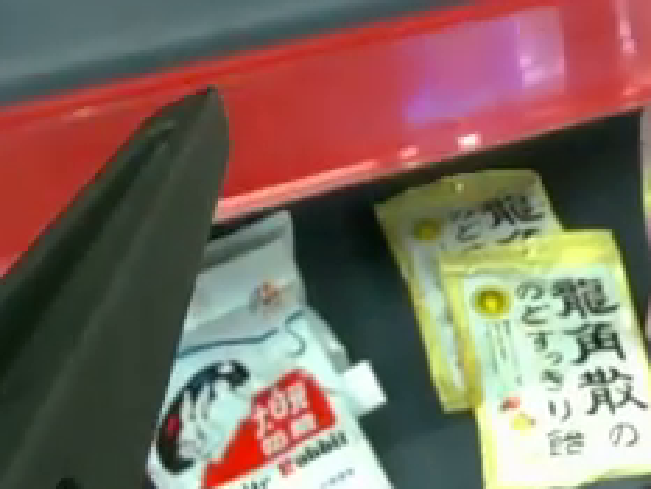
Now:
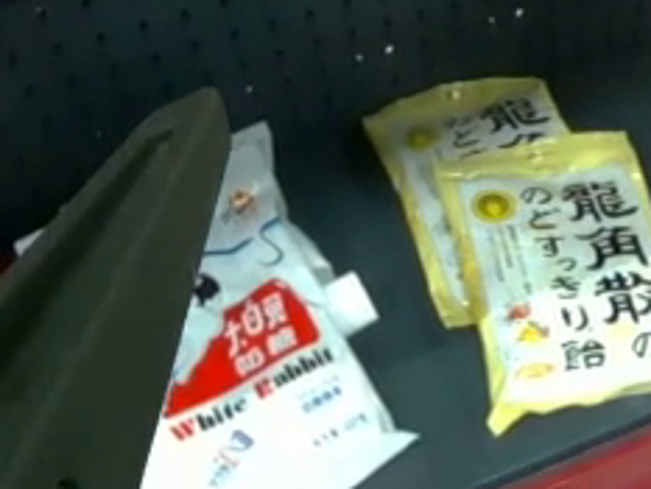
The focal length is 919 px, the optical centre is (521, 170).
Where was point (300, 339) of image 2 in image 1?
[319, 423]
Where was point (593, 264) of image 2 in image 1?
[577, 358]
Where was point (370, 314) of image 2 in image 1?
[379, 398]
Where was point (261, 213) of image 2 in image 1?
[285, 305]
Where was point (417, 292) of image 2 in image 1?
[421, 376]
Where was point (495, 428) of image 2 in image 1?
out of view
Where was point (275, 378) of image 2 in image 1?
[296, 459]
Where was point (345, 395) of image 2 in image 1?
[356, 475]
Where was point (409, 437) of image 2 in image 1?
out of view
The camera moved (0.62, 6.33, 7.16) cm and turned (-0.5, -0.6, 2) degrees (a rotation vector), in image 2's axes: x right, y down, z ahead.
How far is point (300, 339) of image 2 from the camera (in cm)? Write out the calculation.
In image 1: (319, 423)
Lens distortion: small
Corrected for the turn = (319, 423) rotated by (0.5, 0.6, -2) degrees = (338, 421)
Shift in y = 421 - 339 = 82 px
Pixels from centre = 421 - 170 = 251 px
Depth = (focal length * move down - pixels from centre * move ahead) / shift = (919 * 6.33 - 251 * 7.16) / 82 = (5817.27 - 1797.16) / 82 = 4020.11 / 82 = 49.0 cm
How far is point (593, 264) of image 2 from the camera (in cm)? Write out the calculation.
In image 1: (577, 358)
Lens distortion: small
Corrected for the turn = (577, 358) rotated by (0.5, 0.6, -2) degrees = (593, 348)
Shift in y = 348 - 264 = 84 px
Pixels from centre = 348 - 170 = 178 px
Depth = (focal length * move down - pixels from centre * move ahead) / shift = (919 * 6.33 - 178 * 7.16) / 84 = (5817.27 - 1274.48) / 84 = 4542.79 / 84 = 54.1 cm
